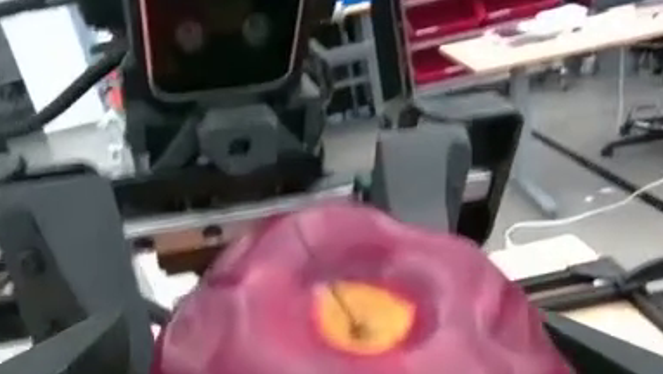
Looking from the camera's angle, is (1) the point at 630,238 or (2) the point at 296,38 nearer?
(2) the point at 296,38

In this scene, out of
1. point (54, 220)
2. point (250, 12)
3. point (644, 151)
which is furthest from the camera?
point (644, 151)

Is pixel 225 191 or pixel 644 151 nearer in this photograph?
pixel 225 191

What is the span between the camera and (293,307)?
2.95 inches

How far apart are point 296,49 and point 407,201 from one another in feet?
0.179

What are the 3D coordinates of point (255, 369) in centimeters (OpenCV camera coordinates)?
(-0.9, 2.2, 6.7)

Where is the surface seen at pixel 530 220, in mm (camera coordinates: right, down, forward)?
(933, 168, 2779)

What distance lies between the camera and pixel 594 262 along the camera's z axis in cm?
81.4

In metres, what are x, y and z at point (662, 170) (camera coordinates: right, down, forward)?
(1.635, -0.072, 3.003)

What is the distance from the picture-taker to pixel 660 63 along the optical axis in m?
3.158

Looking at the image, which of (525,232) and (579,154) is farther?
(579,154)

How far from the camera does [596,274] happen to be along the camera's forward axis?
0.788 m

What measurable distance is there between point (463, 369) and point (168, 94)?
0.388 ft

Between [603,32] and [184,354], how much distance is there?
2.893 meters

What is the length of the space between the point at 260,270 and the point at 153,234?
85 millimetres

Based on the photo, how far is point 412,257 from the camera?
0.084 meters

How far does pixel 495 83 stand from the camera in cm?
459.1

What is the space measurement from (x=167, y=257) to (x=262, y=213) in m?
0.032

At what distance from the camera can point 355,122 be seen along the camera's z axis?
15.151 feet

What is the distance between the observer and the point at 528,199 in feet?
9.767

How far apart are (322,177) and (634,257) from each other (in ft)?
8.140

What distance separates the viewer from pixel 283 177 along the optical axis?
0.170 metres

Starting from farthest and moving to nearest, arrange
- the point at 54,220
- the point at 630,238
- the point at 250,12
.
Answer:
the point at 630,238, the point at 250,12, the point at 54,220
